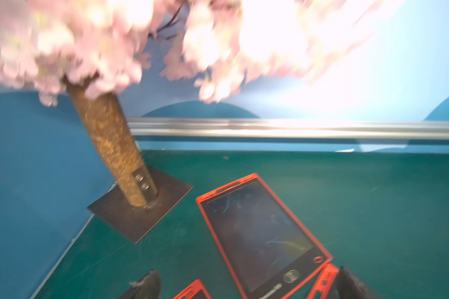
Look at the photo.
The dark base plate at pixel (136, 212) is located 0.308 m from the end effector's fingertips.
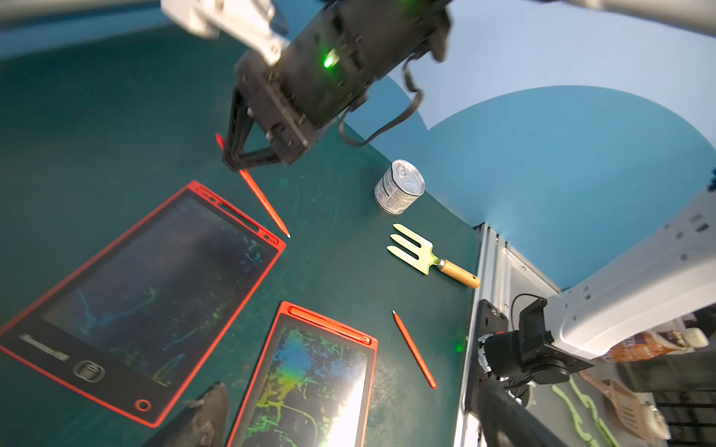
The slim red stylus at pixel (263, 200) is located 0.307 m from the end effector's fingertips.
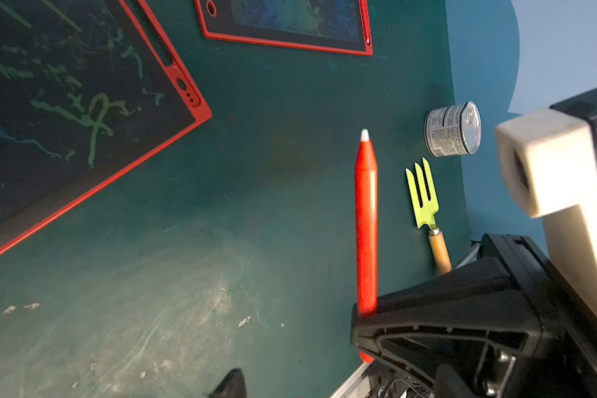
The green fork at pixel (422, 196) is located 0.408 m from the end effector's fingertips.
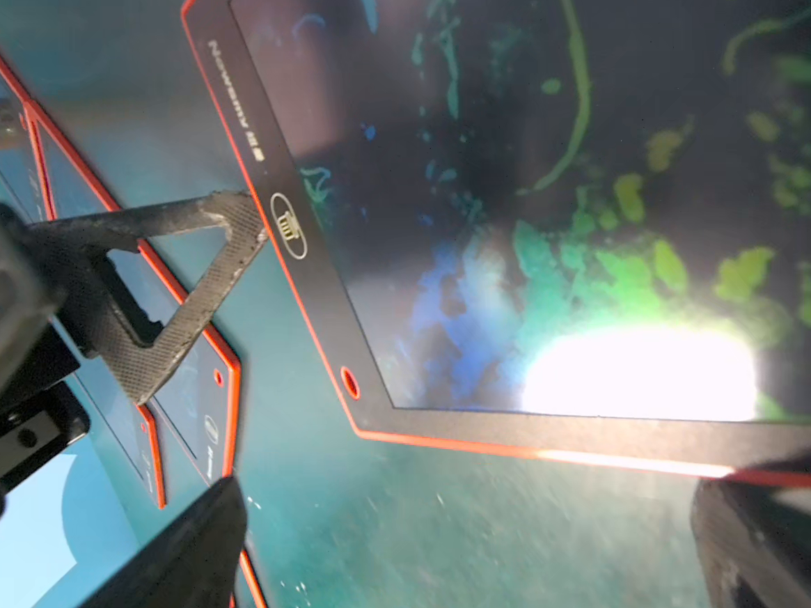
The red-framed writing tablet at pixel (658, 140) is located 0.075 m from the end effector's fingertips.
